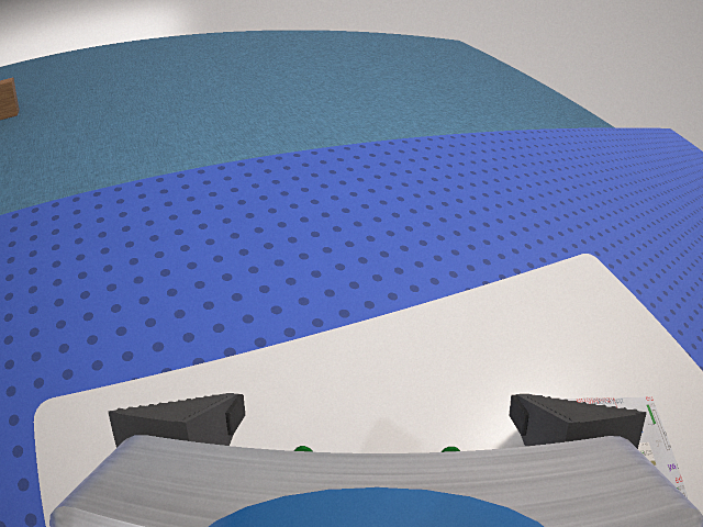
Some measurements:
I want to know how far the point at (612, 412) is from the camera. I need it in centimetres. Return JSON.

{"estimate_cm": 9.6}

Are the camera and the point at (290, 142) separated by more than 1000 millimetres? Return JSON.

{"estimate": true}

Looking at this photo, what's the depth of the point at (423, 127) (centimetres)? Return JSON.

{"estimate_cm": 271.9}

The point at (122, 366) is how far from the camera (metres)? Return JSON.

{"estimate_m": 0.237}

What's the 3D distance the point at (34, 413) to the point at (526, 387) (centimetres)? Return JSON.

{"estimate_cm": 31.9}

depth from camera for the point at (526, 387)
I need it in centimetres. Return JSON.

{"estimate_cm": 27.4}

